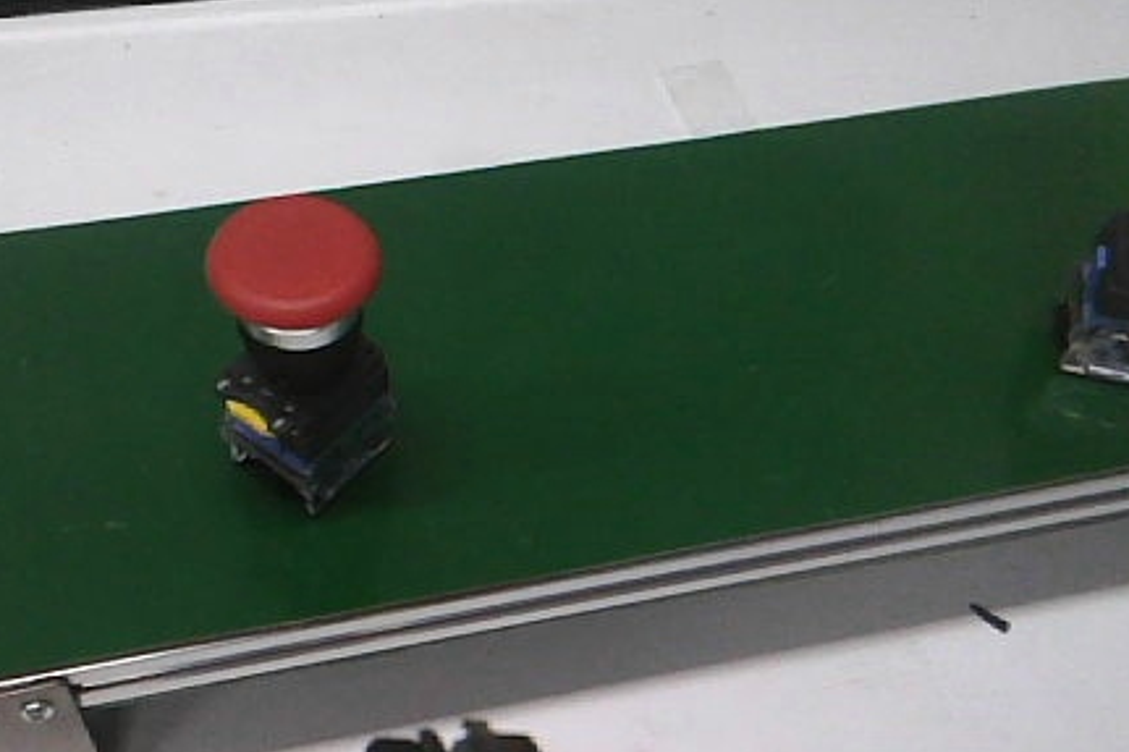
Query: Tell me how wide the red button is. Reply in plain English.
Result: That'd be about 0.037 m.
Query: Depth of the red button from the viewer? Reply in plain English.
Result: Somewhere near 0.279 m.
